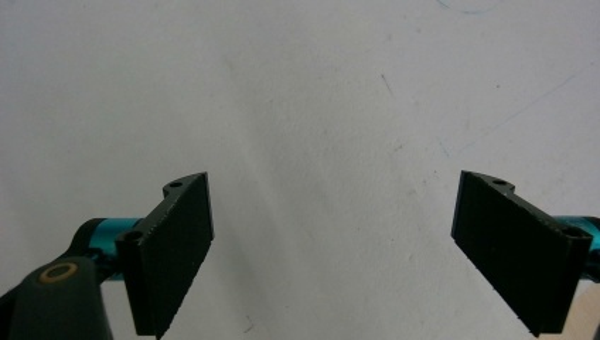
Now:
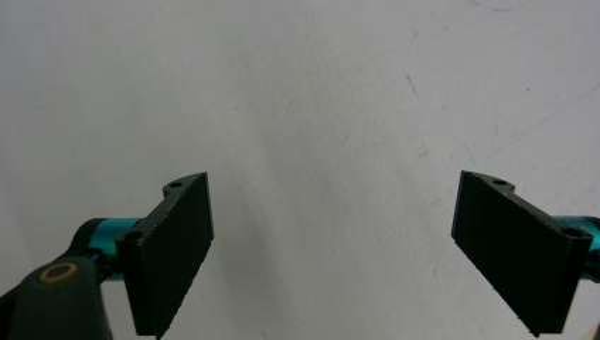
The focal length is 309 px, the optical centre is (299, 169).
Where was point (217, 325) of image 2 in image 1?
[204, 309]
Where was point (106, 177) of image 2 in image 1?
[100, 173]
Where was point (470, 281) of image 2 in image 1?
[446, 266]
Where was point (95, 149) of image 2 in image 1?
[89, 147]
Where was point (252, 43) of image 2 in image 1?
[235, 47]
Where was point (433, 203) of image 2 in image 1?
[409, 193]
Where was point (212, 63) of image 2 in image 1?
[198, 65]
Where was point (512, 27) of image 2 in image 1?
[482, 28]
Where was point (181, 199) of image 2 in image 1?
on the gripper
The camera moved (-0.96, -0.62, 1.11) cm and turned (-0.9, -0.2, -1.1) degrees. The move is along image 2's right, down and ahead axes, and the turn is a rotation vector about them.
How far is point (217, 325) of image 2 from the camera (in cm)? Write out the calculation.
Same point in image 1: (204, 309)
Lens distortion: small
Without the rotation = (204, 309) rotated by (0.9, 0.2, 1.1) degrees = (203, 301)
Parallax in y = 301 − 325 = -24 px
Pixels from centre = 301 − 169 = 132 px
Depth = (focal length × move down − pixels from centre × move ahead) ÷ parallax = (309 × (-0.62) − 132 × 1.11) ÷ (-24) = (-191.58 − 146.52) ÷ (-24) = -338.1 ÷ (-24) = 14.1 cm
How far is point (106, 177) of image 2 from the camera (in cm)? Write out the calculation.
Same point in image 1: (100, 173)
Lens distortion: small
Without the rotation = (100, 173) rotated by (0.9, 0.2, 1.1) degrees = (102, 164)
Parallax in y = 164 − 177 = -13 px
Pixels from centre = 164 − 169 = -5 px
Depth = (focal length × move down − pixels from centre × move ahead) ÷ parallax = (309 × (-0.62) − (-5) × 1.11) ÷ (-13) = (-191.58 − (-5.55)) ÷ (-13) = -186.03 ÷ (-13) = 14.3 cm
